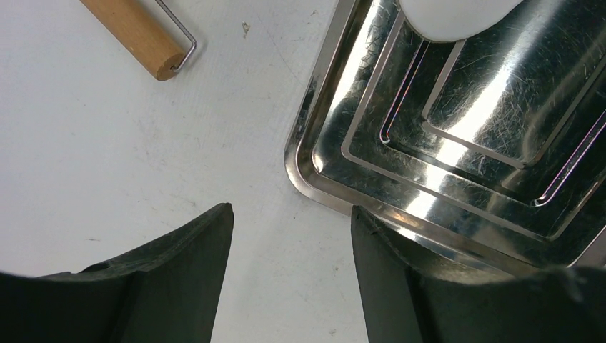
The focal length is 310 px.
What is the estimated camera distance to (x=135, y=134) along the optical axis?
284 mm

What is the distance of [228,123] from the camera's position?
26.3 cm

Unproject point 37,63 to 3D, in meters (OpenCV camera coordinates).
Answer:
(-0.245, -0.103, 0.284)

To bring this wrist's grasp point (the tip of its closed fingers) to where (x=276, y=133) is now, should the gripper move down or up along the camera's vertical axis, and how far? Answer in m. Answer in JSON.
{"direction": "up", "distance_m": 0.052}

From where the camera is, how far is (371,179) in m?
0.250

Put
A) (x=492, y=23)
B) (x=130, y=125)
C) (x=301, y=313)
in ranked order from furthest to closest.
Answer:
(x=301, y=313) → (x=130, y=125) → (x=492, y=23)

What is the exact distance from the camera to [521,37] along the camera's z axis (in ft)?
0.661

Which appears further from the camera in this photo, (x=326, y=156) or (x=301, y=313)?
(x=301, y=313)

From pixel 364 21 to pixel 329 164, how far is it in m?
0.109

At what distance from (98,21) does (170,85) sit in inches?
3.20

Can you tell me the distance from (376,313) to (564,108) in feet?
0.689

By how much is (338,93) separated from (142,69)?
17.0 centimetres

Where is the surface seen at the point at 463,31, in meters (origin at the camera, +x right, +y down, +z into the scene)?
(0.108, -0.095, 0.203)

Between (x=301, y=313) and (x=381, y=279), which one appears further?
(x=301, y=313)

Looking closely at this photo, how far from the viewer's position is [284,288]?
0.298m

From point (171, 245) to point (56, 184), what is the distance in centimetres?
31.5

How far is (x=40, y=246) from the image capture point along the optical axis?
35.1 cm

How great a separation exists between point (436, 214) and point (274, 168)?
0.138 metres

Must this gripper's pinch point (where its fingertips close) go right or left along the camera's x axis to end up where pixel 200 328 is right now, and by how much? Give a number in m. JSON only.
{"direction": "left", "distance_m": 0.029}

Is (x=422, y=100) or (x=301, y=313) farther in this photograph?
(x=301, y=313)

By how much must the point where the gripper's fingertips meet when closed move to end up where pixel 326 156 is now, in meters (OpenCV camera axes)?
(0.025, -0.032, 0.103)

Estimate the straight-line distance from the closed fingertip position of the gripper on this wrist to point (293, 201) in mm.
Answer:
121

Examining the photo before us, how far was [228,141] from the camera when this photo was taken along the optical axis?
267mm

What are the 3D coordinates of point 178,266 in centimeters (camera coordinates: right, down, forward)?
(-3.4, 2.5, 8.5)

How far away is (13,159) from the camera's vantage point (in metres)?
0.322

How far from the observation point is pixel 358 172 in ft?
0.823

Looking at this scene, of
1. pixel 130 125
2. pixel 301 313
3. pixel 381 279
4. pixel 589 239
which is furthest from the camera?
pixel 301 313
